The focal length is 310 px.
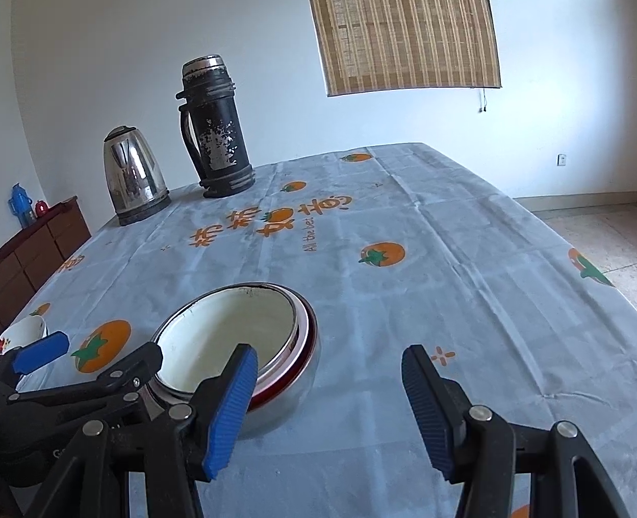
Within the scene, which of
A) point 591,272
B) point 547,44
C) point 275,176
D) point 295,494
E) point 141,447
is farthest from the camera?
point 547,44

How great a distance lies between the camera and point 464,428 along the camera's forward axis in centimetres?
6.8

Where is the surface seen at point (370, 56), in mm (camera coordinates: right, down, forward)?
(311, -1257, 1630)

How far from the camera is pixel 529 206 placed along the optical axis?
6.727 feet

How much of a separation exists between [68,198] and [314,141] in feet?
7.057

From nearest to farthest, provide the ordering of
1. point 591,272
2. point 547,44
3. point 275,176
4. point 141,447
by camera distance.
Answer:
point 141,447 < point 591,272 < point 275,176 < point 547,44

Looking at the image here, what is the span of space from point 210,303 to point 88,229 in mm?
2749

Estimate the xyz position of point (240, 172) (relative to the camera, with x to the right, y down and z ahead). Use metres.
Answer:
(-0.179, -0.200, 0.692)

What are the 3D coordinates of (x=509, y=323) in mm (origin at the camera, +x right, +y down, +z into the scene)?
(169, 56, 238)

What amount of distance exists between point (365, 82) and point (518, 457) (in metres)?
2.034

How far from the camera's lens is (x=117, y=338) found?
31.3cm

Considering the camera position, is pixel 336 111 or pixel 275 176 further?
pixel 336 111

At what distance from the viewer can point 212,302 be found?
23.4 centimetres

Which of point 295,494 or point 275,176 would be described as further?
point 275,176

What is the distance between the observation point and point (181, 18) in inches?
55.95

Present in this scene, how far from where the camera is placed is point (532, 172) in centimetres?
191.5

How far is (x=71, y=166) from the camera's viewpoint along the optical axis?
1.895 metres

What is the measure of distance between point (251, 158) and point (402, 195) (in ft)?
5.341

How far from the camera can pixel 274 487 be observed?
0.523ft

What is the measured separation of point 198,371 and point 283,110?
1879 millimetres

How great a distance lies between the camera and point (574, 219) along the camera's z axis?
1.884 m

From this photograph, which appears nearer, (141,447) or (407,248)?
(141,447)

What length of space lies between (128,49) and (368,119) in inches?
68.45
